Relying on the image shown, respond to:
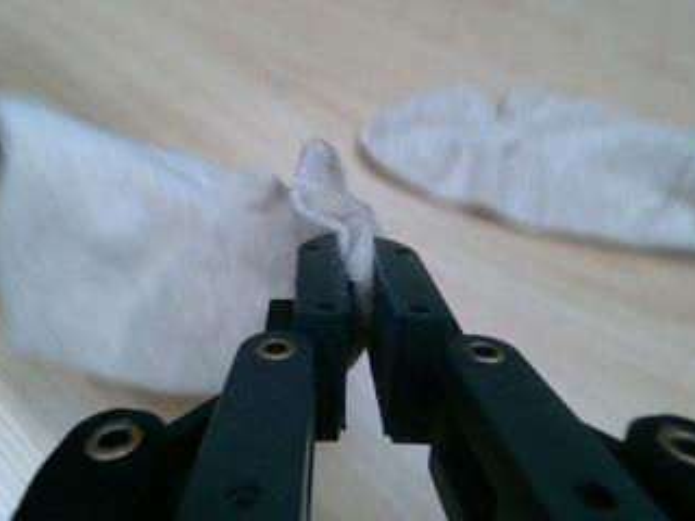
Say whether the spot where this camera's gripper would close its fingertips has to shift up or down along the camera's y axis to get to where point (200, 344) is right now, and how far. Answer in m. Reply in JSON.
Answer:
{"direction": "down", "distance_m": 0.020}

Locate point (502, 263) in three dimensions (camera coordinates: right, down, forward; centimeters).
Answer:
(6.0, 0.1, 18.8)

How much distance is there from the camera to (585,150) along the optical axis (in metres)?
0.231

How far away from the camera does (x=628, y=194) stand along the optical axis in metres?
0.218

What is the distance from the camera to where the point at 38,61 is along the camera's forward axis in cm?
22.7

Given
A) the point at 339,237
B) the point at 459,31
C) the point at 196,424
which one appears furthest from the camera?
the point at 459,31

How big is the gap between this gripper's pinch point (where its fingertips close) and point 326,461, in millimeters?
60

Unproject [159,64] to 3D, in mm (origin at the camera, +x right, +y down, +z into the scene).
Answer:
(-96, -101, 235)

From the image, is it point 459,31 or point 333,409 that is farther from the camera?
point 459,31

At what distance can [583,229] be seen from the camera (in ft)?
0.666

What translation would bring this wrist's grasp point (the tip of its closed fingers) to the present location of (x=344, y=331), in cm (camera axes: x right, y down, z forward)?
(-0.1, 0.5, -3.6)

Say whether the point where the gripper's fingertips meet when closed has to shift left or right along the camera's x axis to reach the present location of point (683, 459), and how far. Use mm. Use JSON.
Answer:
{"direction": "right", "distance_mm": 38}

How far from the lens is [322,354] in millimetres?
77

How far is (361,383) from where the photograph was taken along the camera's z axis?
156 mm

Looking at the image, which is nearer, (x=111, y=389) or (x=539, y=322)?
(x=111, y=389)

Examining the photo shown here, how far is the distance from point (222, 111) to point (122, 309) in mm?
111

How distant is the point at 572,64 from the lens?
272mm

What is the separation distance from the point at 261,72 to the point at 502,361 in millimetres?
213

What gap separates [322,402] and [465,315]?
4.16 inches

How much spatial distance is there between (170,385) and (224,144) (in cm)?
11.4

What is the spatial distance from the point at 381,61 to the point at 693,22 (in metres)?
0.213

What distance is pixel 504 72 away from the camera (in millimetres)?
260

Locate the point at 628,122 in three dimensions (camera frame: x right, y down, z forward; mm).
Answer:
(140, -69, 244)

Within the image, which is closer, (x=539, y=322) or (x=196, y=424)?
(x=196, y=424)

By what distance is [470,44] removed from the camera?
0.272 meters

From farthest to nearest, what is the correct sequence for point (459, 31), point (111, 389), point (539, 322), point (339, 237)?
point (459, 31) > point (539, 322) > point (111, 389) > point (339, 237)

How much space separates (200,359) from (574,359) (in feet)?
0.415
